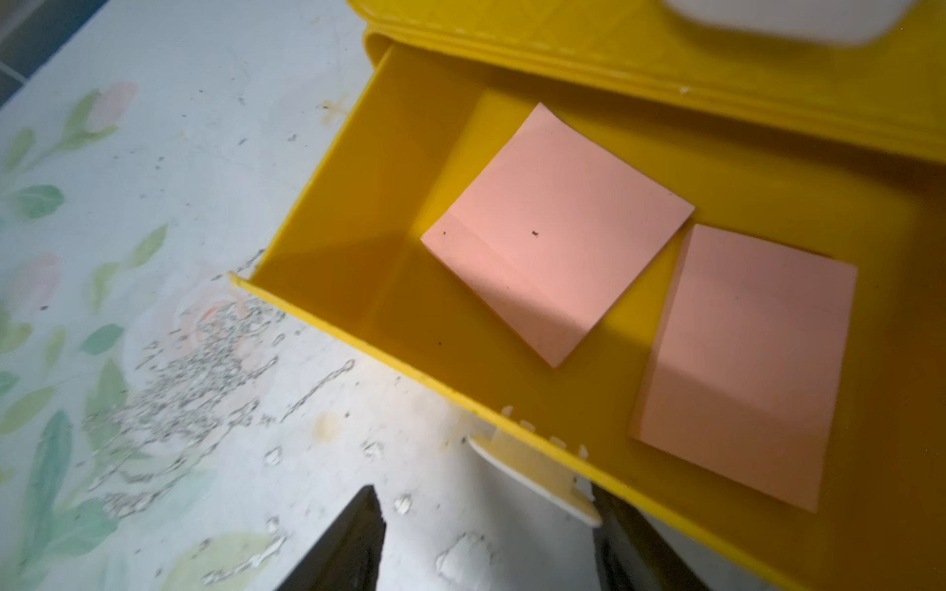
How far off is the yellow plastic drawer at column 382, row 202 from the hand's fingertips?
About 0.106 m.
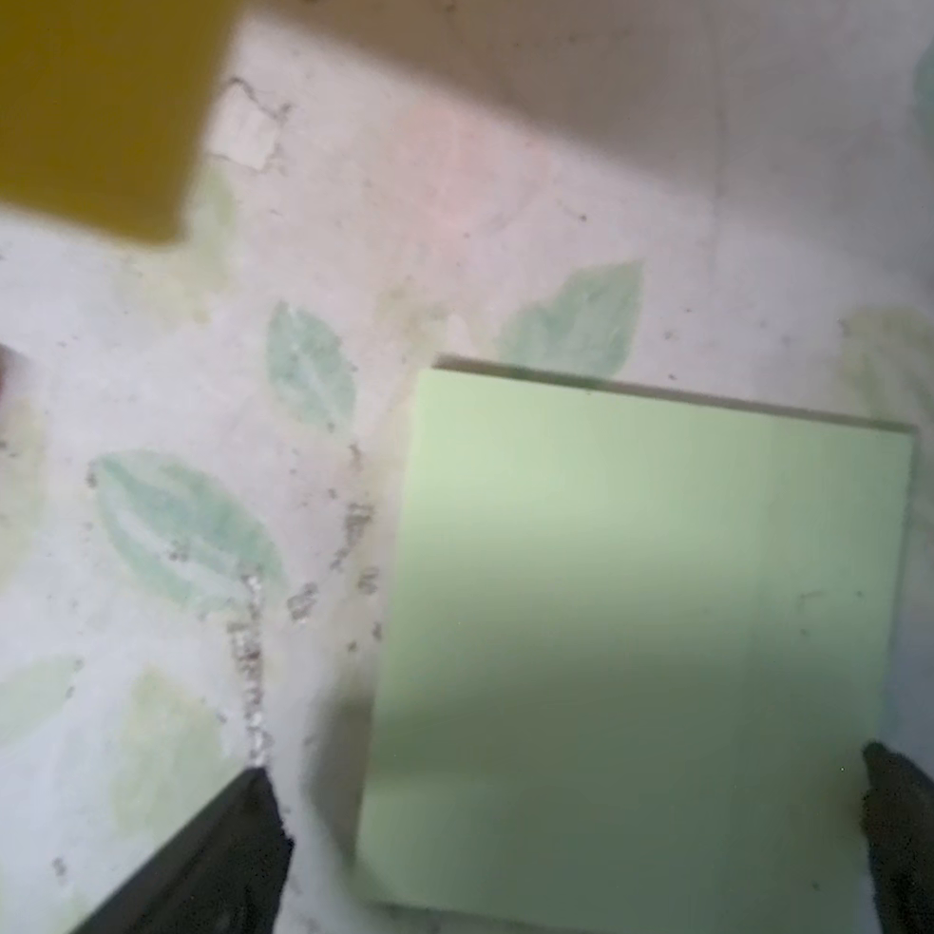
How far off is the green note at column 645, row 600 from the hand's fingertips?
About 0.029 m.
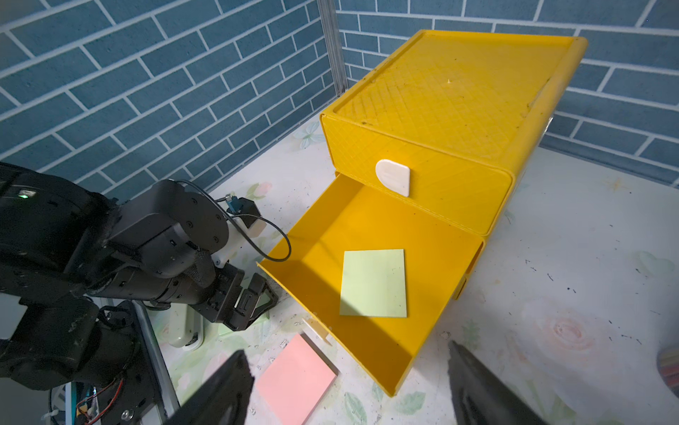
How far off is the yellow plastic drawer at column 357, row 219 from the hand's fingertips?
About 0.255 m.
